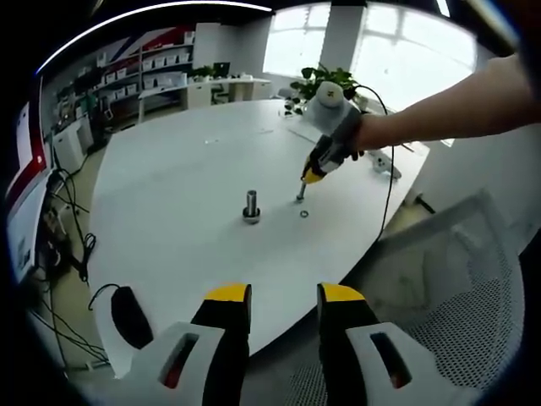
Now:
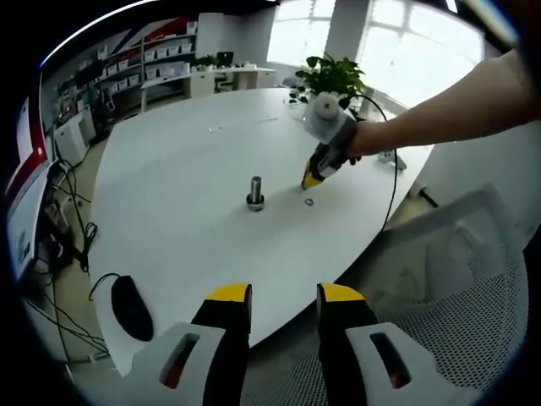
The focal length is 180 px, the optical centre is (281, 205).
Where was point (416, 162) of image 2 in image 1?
[411, 170]
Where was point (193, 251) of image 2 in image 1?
[191, 263]
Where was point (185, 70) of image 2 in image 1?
[182, 81]
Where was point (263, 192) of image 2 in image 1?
[258, 205]
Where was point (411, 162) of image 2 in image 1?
[406, 170]
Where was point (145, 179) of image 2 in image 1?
[143, 191]
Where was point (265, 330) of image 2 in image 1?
[263, 339]
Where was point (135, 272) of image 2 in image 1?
[134, 282]
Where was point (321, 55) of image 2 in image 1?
[316, 66]
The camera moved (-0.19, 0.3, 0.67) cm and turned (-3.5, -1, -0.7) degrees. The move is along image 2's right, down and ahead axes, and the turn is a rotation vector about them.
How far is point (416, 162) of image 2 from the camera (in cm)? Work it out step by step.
In image 1: (411, 170)
Lens distortion: too large to triangulate
Depth by eye ~ 69.3 cm
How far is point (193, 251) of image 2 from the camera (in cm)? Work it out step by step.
In image 1: (191, 263)
Lens distortion: too large to triangulate
Depth by eye ~ 27.0 cm
